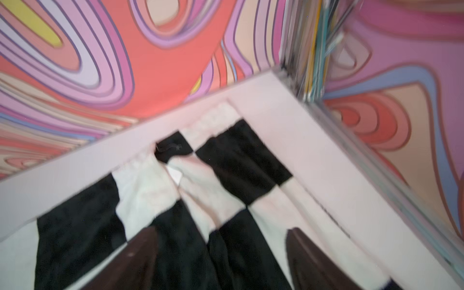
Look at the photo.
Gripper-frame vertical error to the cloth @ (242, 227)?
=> Down: 4.9 in.
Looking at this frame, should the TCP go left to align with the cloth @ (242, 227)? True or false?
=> False.
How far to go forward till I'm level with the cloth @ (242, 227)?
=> 4.1 in.
